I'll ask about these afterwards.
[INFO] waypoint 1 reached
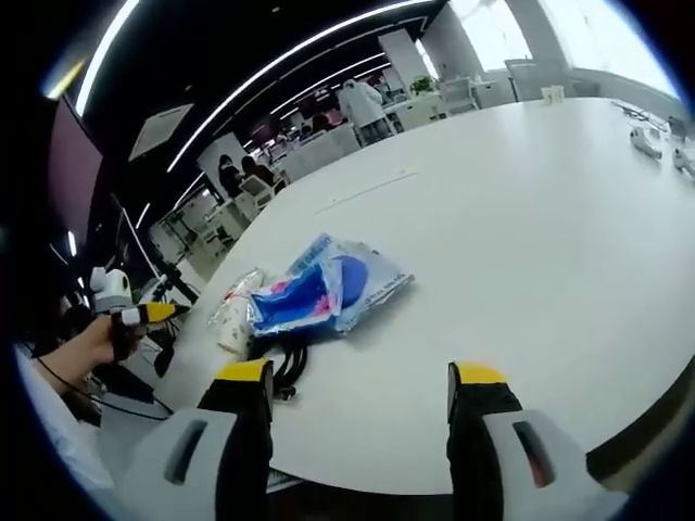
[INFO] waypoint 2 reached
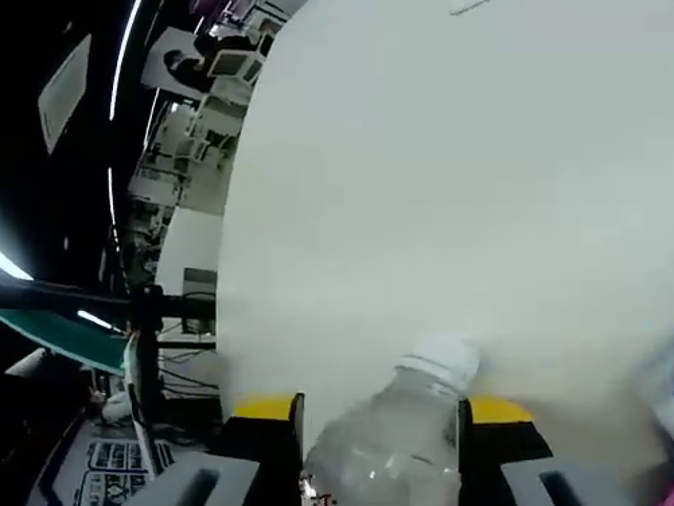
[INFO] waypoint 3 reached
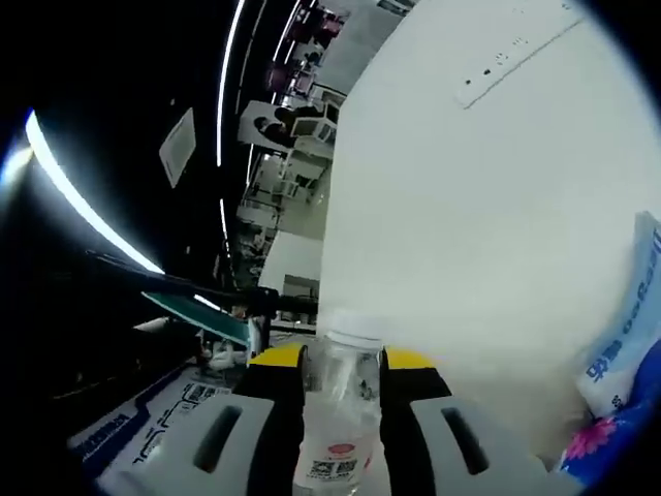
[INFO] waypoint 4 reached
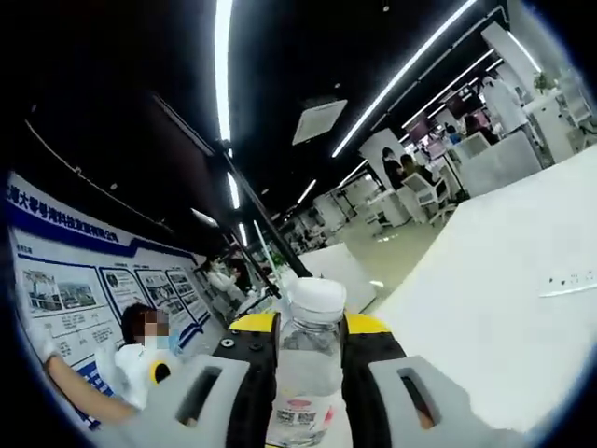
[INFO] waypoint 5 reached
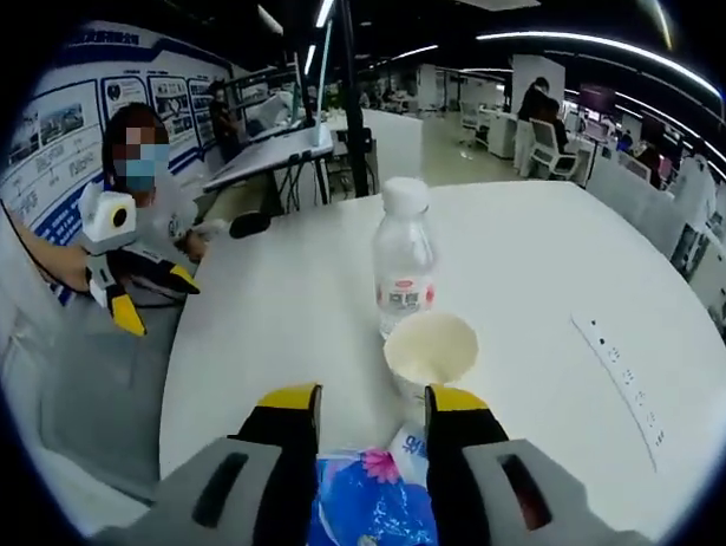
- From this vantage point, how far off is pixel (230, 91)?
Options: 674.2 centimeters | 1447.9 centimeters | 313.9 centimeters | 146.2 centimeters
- 313.9 centimeters
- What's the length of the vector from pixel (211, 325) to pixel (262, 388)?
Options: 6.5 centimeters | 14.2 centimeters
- 14.2 centimeters
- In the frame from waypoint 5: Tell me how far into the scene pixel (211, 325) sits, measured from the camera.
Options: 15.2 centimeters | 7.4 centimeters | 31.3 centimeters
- 31.3 centimeters
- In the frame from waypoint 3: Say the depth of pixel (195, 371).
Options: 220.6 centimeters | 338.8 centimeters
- 338.8 centimeters
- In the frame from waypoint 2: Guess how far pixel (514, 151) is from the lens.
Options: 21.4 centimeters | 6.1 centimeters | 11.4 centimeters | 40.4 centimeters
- 11.4 centimeters
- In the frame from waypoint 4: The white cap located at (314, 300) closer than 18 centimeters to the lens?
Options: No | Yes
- Yes
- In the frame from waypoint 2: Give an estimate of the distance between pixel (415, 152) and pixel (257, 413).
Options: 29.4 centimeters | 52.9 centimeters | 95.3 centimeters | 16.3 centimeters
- 16.3 centimeters
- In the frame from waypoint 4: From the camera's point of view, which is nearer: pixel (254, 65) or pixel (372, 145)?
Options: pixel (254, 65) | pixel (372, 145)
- pixel (254, 65)
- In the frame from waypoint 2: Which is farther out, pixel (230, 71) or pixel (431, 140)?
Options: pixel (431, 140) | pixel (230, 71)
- pixel (230, 71)
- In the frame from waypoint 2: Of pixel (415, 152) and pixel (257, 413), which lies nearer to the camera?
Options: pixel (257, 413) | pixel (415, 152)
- pixel (257, 413)
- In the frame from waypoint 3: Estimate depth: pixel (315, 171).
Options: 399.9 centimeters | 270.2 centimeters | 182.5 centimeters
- 399.9 centimeters
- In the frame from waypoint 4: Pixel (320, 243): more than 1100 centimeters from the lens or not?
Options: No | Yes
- No
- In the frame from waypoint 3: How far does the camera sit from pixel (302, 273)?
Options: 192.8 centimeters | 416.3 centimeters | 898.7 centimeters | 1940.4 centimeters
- 192.8 centimeters
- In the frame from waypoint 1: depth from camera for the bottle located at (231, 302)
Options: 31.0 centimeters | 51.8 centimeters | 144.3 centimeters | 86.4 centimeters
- 31.0 centimeters
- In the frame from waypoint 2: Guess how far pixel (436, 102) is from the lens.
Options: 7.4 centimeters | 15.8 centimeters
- 15.8 centimeters
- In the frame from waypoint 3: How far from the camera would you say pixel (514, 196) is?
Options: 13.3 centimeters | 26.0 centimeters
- 13.3 centimeters
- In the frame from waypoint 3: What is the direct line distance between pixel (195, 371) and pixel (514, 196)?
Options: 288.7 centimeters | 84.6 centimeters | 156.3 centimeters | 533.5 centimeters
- 533.5 centimeters
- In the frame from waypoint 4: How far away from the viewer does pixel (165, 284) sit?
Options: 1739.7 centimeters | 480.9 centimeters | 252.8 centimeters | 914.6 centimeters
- 252.8 centimeters
